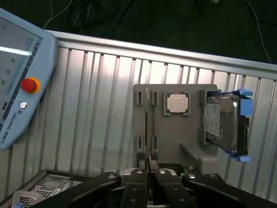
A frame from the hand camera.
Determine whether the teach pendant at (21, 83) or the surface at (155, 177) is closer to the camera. The surface at (155, 177) is closer to the camera.
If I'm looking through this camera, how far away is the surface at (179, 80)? That's 43 cm.
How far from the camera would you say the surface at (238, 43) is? Roughly 123 cm.
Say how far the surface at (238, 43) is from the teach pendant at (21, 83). 137 cm or so.
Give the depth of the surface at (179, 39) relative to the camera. 122 cm or so.
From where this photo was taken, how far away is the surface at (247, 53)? It's 123 cm away.
